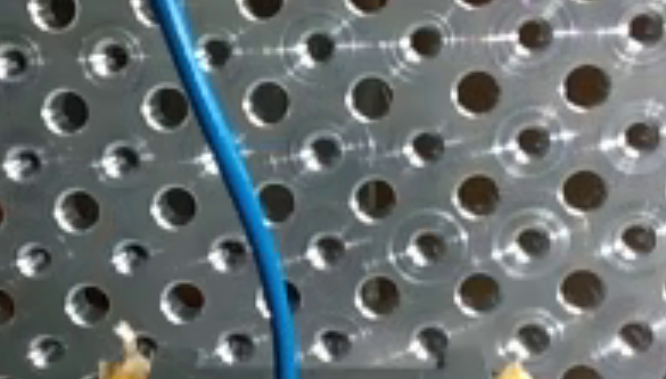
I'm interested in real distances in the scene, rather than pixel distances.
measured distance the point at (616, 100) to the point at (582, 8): 2cm
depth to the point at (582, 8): 19cm
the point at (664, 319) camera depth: 20cm
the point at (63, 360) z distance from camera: 21cm
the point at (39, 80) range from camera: 20cm
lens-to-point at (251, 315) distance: 21cm
